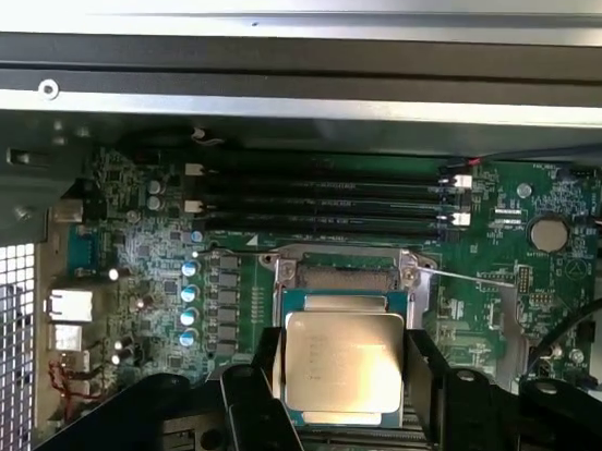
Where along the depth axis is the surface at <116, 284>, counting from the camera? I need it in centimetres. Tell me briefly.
Looking through the camera, the surface at <116, 284> is about 26.3 centimetres away.
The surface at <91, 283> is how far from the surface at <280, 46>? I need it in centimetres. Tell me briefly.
The 3D distance between the surface at <280, 46> and the surface at <91, 283> comes to 20.4 centimetres.
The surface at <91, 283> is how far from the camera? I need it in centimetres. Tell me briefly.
The z-distance from the camera to the surface at <91, 283> is 24.9 centimetres.
